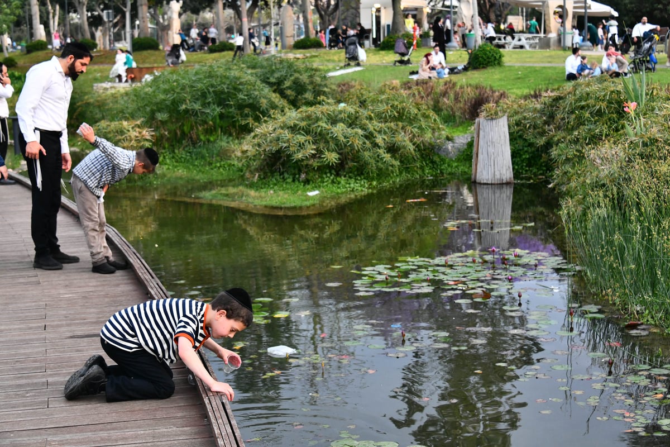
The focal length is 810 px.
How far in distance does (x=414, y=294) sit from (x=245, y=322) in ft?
11.1

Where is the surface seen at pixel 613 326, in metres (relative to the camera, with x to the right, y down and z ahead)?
(2.24, 0.83, 6.54)

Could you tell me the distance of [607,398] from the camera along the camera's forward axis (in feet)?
16.8

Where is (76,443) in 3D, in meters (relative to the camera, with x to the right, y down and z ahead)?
(-1.22, 1.04, 3.85)

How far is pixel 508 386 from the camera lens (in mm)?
5352

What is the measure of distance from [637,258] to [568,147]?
7.16m

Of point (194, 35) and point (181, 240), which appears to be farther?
point (194, 35)

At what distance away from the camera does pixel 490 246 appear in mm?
9469

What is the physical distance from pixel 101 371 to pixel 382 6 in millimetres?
37061

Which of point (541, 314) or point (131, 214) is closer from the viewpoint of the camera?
point (541, 314)

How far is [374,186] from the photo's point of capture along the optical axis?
14.2 m

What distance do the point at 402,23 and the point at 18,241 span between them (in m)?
30.3

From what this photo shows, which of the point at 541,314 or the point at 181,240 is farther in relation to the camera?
the point at 181,240

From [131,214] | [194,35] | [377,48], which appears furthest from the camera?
[194,35]

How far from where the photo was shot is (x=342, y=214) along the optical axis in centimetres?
1192

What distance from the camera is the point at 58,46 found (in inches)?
1861

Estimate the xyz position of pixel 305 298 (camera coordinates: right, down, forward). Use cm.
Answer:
(-27, 69, 752)

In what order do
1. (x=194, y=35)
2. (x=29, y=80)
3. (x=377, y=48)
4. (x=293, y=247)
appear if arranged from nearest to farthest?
(x=29, y=80) < (x=293, y=247) < (x=377, y=48) < (x=194, y=35)

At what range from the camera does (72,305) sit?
617 centimetres

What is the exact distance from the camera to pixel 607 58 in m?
20.8

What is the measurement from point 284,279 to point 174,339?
13.1 feet

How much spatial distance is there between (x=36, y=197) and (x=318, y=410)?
3413 mm

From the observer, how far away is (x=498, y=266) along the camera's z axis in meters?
8.42
